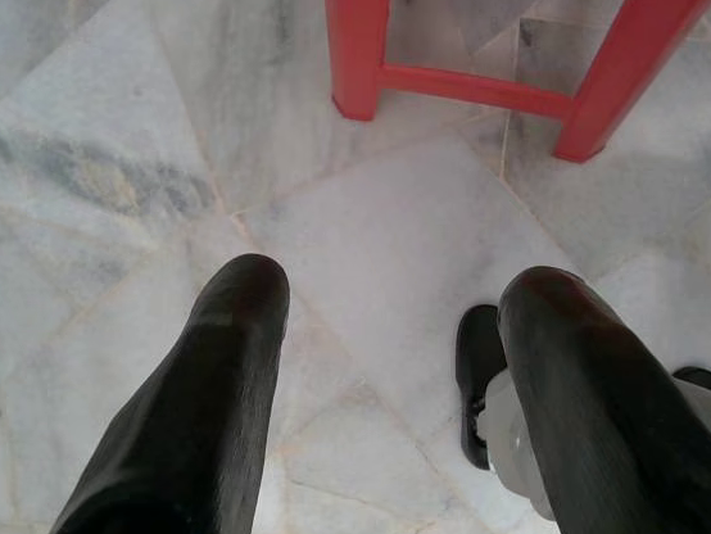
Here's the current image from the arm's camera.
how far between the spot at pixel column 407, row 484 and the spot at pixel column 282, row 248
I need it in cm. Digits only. 33.9
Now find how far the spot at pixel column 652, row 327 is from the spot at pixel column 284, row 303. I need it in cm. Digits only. 65.9
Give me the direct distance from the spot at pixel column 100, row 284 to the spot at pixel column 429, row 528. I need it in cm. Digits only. 53.6
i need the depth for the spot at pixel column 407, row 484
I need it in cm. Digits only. 64.6
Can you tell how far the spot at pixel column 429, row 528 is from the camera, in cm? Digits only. 64.1
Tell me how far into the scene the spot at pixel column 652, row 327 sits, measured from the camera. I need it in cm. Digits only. 63.6
